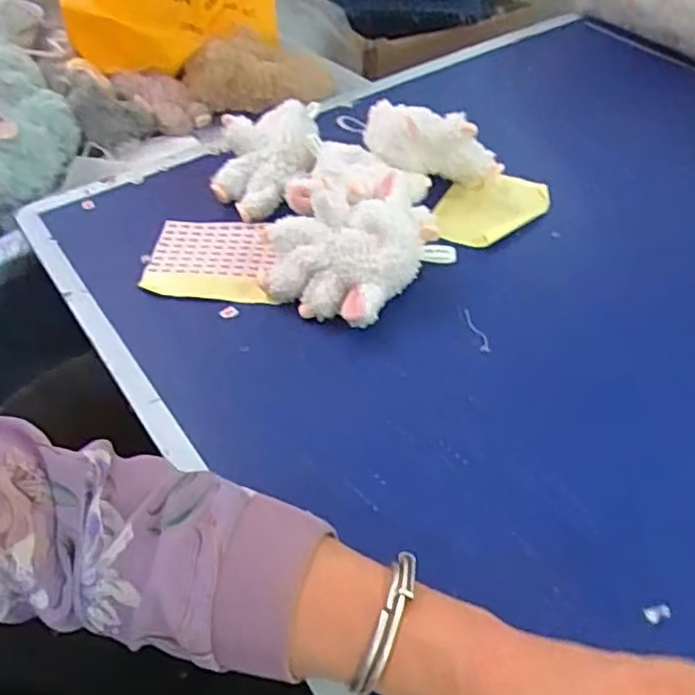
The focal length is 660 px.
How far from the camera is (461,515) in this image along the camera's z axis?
16.11 inches

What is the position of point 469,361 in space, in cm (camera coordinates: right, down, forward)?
(8.9, 1.0, 48.6)

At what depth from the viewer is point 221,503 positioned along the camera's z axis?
345 millimetres

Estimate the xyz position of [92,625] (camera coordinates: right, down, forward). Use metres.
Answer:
(-0.134, 0.146, 0.348)

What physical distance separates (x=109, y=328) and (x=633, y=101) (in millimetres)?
675

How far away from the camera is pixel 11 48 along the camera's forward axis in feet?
2.294

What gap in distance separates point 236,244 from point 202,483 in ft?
0.918

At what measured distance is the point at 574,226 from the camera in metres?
0.623

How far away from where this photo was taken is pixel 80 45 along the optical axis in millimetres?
752

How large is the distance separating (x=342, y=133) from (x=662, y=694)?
0.526 m

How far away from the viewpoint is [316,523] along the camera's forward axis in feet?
1.156

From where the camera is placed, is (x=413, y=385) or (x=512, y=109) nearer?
(x=413, y=385)

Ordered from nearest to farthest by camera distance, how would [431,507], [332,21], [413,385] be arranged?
[431,507], [413,385], [332,21]

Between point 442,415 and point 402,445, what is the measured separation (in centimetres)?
3.6

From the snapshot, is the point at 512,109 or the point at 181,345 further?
the point at 512,109

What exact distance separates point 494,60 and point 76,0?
0.492m

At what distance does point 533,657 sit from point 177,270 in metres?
0.406

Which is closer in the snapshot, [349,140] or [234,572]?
[234,572]

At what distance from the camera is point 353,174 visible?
574 mm

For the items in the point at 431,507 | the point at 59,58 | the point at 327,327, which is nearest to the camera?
the point at 431,507

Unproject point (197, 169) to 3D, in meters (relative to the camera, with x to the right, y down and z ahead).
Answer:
(-0.147, -0.174, 0.649)

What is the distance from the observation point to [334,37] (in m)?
1.390

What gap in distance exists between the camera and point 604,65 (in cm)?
81.9
